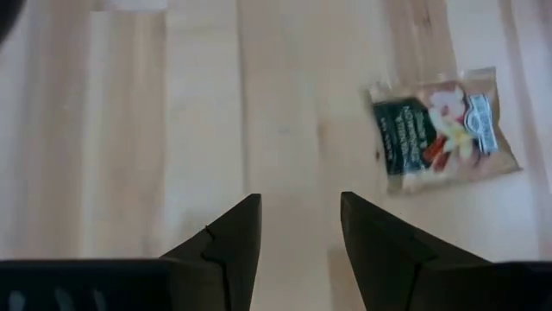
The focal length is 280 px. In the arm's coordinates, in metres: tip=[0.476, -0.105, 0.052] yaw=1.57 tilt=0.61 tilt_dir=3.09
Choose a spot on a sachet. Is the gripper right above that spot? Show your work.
Sachet: at (442, 128)
Spot straight below the gripper: (293, 214)
Gap right in the picture ≈ 0.084 m
Gap up in the picture ≈ 0.048 m
Picture right, in the arm's axes = (cos(yaw), sin(yaw)) = (cos(1.57), sin(1.57)) = (0.001, 1.000)
Picture up, in the arm's axes = (-sin(yaw), cos(yaw)) = (-1.000, 0.001)
Move = gap right · picture right + gap up · picture up = 0.084 · (0.001, 1.000) + 0.048 · (-1.000, 0.001) = (-0.048, 0.084) m
Goal = tip + move = (0.476, -0.105) + (-0.048, 0.084) = (0.428, -0.021) m
Distance to move = √((-0.048)² + 0.084²) = 0.097 m
Lined up (within 0.02 m)? 0.097 ≥ 0.02, so no
